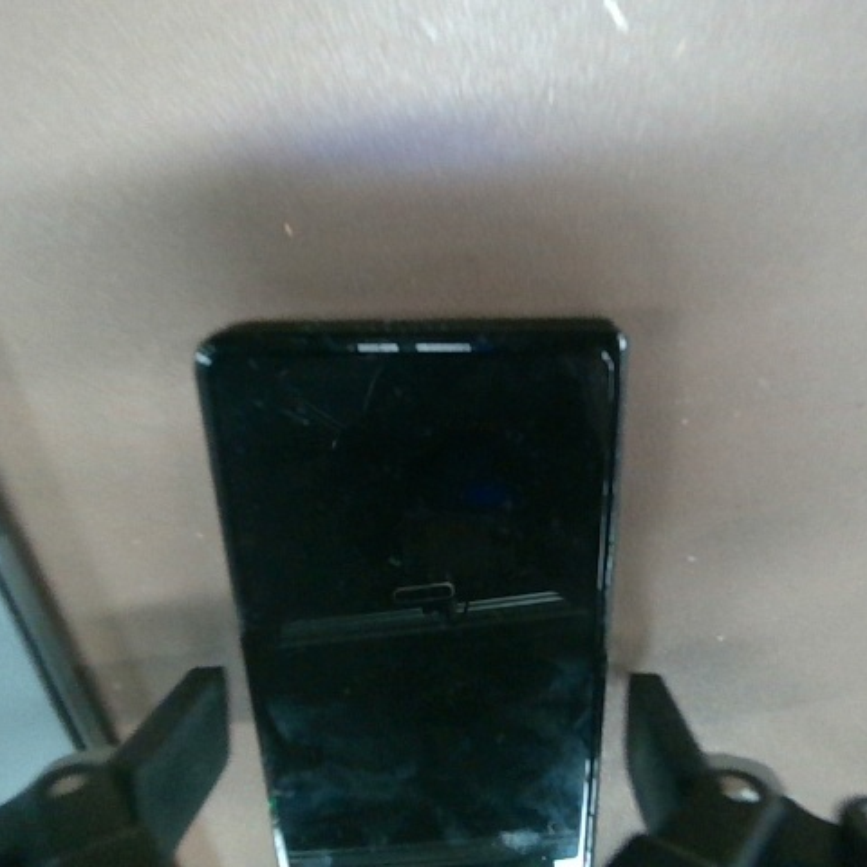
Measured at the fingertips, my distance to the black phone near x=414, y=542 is 6.0 centimeters.
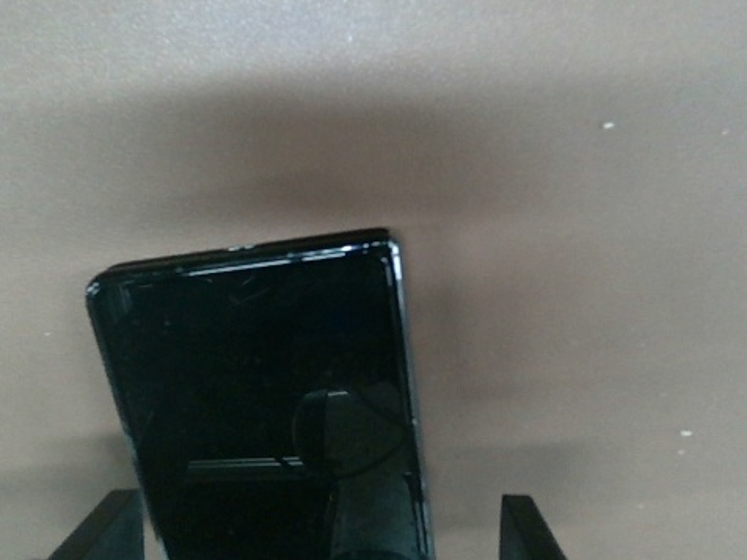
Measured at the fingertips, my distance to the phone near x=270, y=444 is 3.0 centimeters.
